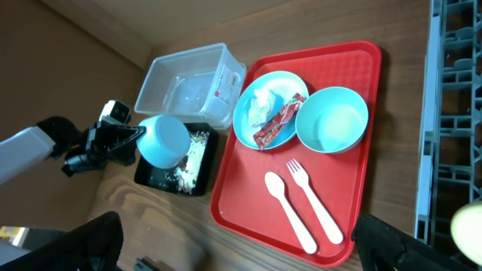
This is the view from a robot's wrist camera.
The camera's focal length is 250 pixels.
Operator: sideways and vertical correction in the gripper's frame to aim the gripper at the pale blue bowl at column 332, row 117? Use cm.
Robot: right 17.2, down 8.6
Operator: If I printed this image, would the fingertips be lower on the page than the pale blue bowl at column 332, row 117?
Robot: yes
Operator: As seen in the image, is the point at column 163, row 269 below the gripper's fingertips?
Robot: yes
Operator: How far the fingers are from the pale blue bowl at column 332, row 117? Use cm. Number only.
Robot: 40.4
